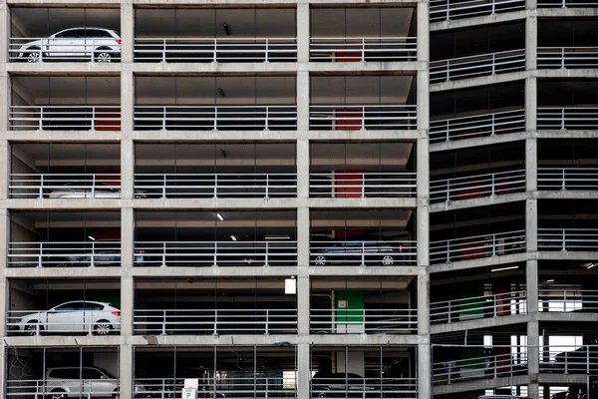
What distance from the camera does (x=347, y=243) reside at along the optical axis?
4631 cm

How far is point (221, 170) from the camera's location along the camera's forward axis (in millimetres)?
49469

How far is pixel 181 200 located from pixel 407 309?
37.0 ft

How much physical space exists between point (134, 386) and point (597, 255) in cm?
2168

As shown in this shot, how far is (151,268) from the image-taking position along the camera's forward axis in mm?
45656

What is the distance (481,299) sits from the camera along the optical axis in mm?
49344

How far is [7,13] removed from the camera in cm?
4700

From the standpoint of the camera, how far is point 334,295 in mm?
47875

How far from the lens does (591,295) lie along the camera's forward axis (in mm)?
47812

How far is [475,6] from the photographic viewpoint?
4891 centimetres

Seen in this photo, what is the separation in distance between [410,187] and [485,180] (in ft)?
15.0

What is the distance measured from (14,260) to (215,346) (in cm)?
1016

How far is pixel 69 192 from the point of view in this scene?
46656mm

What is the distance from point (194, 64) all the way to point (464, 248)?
15.3m

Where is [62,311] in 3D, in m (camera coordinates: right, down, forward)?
(-10.58, 5.01, 45.56)

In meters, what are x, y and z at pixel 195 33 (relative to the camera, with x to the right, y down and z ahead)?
(-5.04, -8.11, 49.81)

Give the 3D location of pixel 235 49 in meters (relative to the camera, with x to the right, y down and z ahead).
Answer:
(-3.08, -7.30, 49.59)

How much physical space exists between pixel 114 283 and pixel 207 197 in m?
6.10
